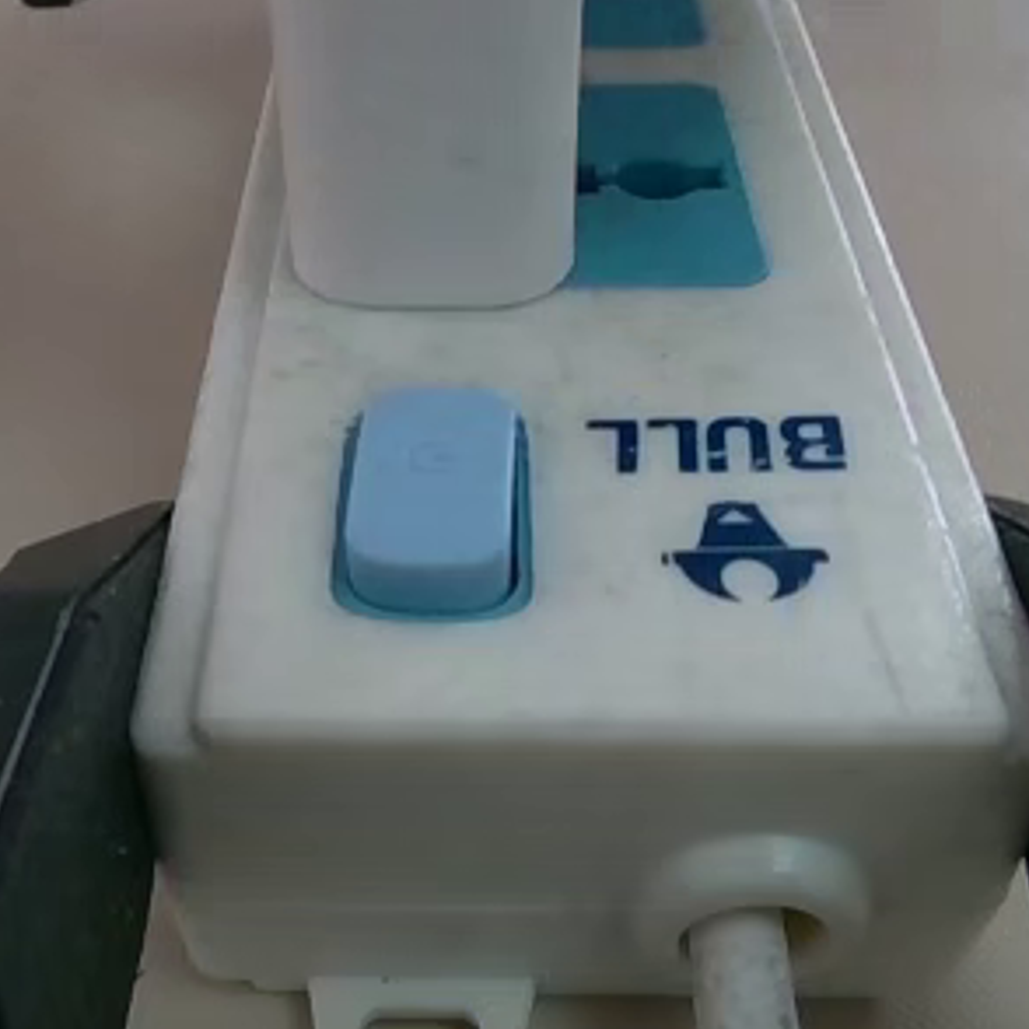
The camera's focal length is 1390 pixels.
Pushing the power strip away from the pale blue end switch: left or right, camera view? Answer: right
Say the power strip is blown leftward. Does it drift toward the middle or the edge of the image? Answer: the middle
